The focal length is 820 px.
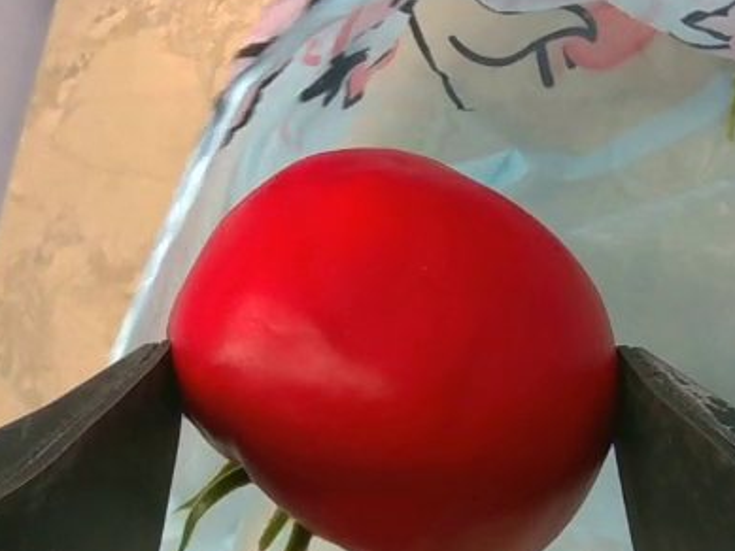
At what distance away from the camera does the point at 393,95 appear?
14.19 inches

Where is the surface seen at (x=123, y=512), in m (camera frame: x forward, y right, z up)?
(0.110, -0.031, -0.031)

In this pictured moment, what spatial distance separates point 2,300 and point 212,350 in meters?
0.518

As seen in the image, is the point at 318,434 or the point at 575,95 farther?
the point at 575,95

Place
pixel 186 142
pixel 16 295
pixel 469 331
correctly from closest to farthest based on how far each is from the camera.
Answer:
pixel 469 331 → pixel 186 142 → pixel 16 295

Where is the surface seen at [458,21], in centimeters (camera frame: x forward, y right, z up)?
(34.3, 3.9, 10.9)

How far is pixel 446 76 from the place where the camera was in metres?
0.344

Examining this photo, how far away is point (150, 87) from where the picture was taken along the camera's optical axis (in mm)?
514

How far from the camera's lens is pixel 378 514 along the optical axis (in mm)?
121

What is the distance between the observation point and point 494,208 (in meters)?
0.131

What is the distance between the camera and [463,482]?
11.8cm

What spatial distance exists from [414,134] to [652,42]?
10.5cm

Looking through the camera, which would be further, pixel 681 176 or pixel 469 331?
pixel 681 176

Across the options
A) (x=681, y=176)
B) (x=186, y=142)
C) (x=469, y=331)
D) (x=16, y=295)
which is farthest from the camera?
(x=16, y=295)

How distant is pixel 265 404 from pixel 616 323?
0.634 ft

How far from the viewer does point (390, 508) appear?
120 millimetres

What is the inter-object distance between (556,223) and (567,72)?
0.198 ft

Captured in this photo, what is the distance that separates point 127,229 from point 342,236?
0.401 metres

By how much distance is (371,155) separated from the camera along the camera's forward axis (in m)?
0.136

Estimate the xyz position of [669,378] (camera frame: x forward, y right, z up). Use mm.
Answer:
(117, 44, -15)

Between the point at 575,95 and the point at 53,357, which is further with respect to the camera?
the point at 53,357

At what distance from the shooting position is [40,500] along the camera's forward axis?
0.284 feet

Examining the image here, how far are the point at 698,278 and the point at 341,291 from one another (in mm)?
187
